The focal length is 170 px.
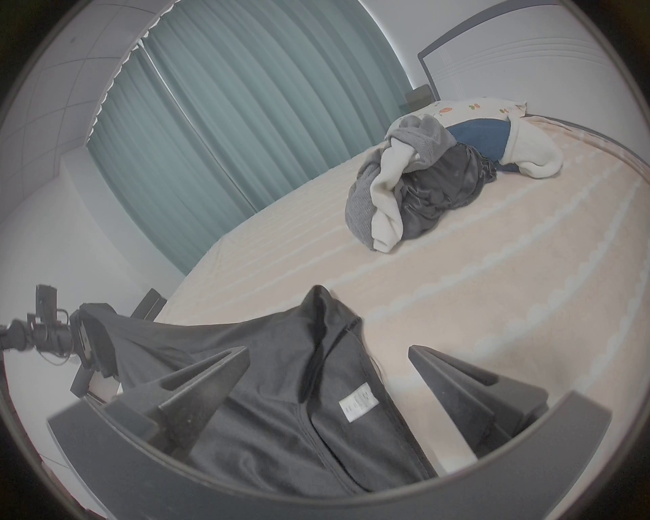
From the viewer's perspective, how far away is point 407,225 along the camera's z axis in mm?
227

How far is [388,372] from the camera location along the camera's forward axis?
13.2 centimetres

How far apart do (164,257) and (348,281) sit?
2800 mm

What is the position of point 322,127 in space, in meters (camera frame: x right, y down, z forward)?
(-0.017, -1.047, 1.172)

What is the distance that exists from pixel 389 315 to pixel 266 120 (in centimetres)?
159.5

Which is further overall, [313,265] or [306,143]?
[306,143]

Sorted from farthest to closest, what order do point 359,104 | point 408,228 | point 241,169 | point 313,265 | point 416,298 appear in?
point 241,169 > point 359,104 > point 313,265 > point 408,228 > point 416,298

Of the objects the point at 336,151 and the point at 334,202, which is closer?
the point at 334,202

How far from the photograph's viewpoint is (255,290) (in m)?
0.360

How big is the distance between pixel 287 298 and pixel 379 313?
0.524ft

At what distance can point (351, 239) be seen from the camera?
0.318 meters

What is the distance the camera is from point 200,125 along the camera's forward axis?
1071mm

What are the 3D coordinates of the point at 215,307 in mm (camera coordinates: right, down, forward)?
(-289, 123, 413)

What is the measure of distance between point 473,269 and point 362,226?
15.5 cm

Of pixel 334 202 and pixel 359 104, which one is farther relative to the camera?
pixel 359 104

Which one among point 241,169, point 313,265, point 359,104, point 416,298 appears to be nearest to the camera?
point 416,298

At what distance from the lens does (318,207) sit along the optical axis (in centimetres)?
56.3

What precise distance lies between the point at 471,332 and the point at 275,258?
0.410 meters

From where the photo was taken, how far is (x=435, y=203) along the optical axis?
0.212 meters

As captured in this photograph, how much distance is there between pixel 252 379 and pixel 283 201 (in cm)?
101.0

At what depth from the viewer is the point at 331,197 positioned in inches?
22.45

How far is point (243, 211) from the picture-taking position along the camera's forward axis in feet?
5.272

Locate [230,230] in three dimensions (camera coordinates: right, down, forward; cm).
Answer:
(-100.5, -33.3, 173.0)
